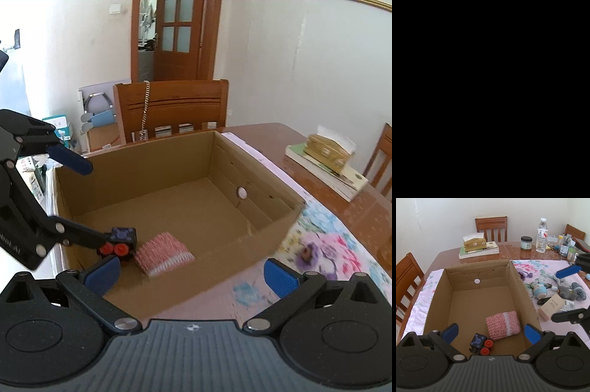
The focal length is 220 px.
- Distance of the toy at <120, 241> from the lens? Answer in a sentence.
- That's 290 millimetres.
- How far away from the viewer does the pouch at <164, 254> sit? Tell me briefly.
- 279 millimetres from the camera.
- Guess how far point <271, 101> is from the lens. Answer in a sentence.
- That's 1583 millimetres.
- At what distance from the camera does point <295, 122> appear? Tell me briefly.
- About 1446 millimetres from the camera.
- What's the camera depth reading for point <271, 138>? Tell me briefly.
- 678 millimetres.
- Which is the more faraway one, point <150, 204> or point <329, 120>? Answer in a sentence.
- The farther one is point <329, 120>.
